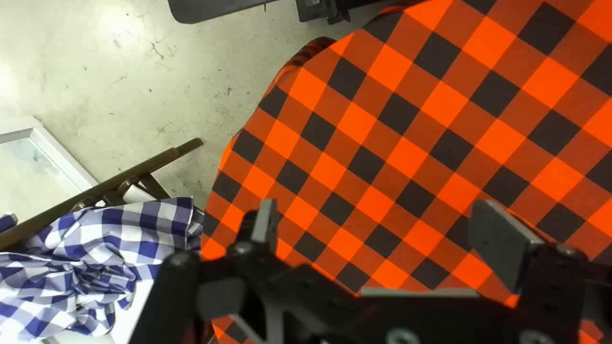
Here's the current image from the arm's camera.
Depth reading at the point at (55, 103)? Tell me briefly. Estimated at 163.0 centimeters.
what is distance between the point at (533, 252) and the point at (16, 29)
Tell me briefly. Just about 208.6 centimeters.
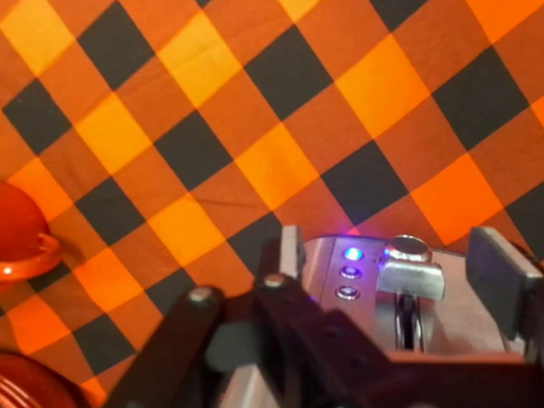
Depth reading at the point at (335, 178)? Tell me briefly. Estimated at 28.4 centimeters.
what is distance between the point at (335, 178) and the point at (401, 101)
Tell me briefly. Just about 6.1 centimeters.
